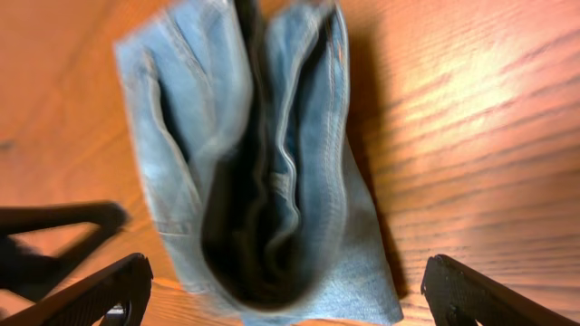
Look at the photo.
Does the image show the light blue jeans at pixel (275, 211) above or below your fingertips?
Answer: above
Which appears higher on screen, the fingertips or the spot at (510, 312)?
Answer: the fingertips
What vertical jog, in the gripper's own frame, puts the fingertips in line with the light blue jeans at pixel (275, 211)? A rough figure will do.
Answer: 3 cm down
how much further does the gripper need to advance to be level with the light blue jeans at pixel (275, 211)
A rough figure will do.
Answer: 8 cm
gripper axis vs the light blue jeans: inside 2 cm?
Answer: nope
